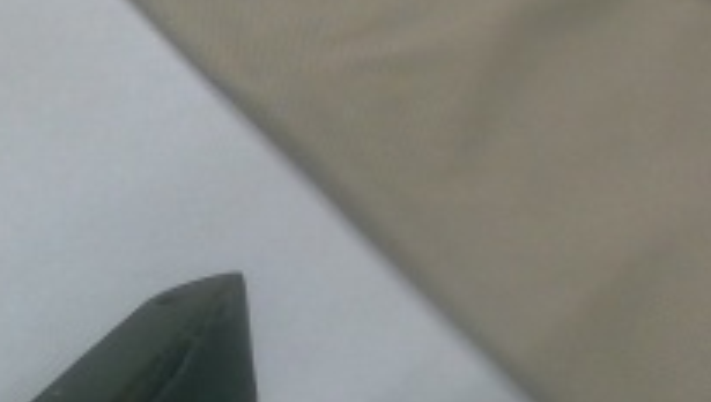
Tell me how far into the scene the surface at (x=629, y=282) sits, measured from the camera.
About 15.2 cm.
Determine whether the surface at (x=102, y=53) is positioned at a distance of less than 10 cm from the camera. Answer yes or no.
No.
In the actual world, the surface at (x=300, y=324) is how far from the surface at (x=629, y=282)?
About 6.9 cm.
